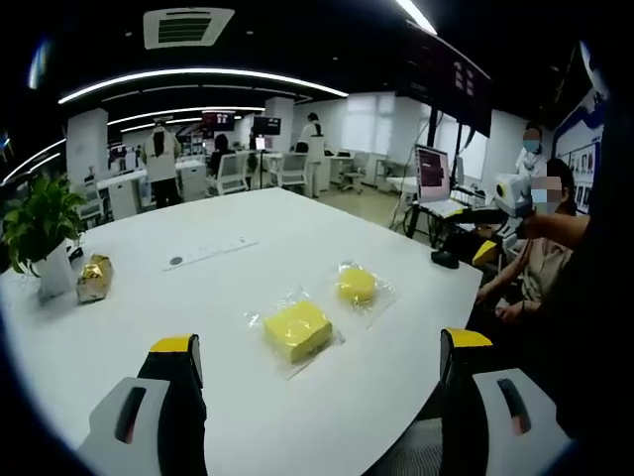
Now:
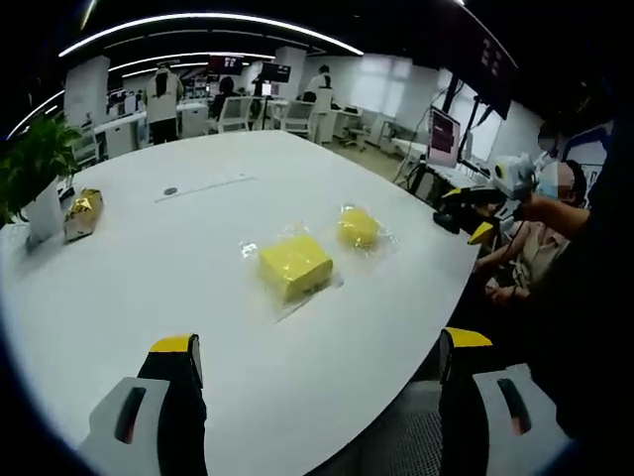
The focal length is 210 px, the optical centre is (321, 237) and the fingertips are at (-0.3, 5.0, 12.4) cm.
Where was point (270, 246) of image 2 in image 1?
[273, 314]
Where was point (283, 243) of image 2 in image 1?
[285, 311]
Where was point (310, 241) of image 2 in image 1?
[310, 306]
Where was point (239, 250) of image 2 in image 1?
[244, 320]
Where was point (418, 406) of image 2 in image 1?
[421, 442]
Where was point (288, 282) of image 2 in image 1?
[292, 347]
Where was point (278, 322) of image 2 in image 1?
[284, 382]
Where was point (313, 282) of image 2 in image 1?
[315, 344]
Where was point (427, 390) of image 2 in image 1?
[431, 427]
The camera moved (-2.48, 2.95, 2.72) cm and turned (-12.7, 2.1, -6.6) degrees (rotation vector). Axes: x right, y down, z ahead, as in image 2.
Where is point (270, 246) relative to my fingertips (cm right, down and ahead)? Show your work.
Match in image 1: (273, 314)
Lens distortion: too large to triangulate
Depth ≈ 29.9 cm
Right of the camera = (x − centre x) × depth / focal length = (270 − 321) × 29.9 / 210 = -7.3 cm
Down from the camera = (y − centre y) × depth / focal length = (246 − 237) × 29.9 / 210 = 1.3 cm
Offset = (right, down, depth) − fingertips = (-7.3, 1.3, 29.9) − (-0.3, 5.0, 12.4) = (-7.0, -3.7, 17.5) cm
Between the fingers? no
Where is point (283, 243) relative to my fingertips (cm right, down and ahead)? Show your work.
Match in image 1: (285, 311)
Lens distortion: too large to triangulate
Depth ≈ 30.9 cm
Right of the camera = (x − centre x) × depth / focal length = (283 − 321) × 30.9 / 210 = -5.6 cm
Down from the camera = (y − centre y) × depth / focal length = (243 − 237) × 30.9 / 210 = 0.9 cm
Offset = (right, down, depth) − fingertips = (-5.6, 0.9, 30.9) − (-0.3, 5.0, 12.4) = (-5.3, -4.1, 18.5) cm
Between the fingers? no
